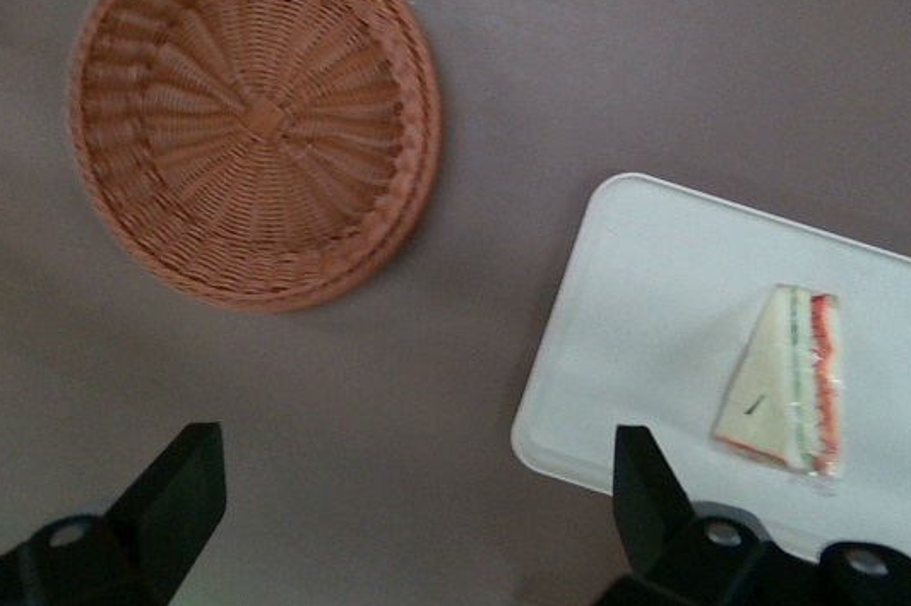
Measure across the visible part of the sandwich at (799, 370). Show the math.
True size ≈ 14.0 cm
Edges: (770, 463), (823, 294)
Apparent size = √((823 − 770)² + (463 − 294)²) = 177 px
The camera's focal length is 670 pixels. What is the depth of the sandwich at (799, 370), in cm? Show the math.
Depth = focal length × true size ÷ apparent size = 670 × 14.0 ÷ 177 = 53.0 cm
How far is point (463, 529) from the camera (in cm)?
58.5
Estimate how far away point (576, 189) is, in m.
0.53
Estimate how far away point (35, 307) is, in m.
0.59
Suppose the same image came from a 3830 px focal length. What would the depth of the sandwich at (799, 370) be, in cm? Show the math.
Depth = focal length × true size ÷ apparent size = 3830 × 14.0 ÷ 177 = 302.9 cm
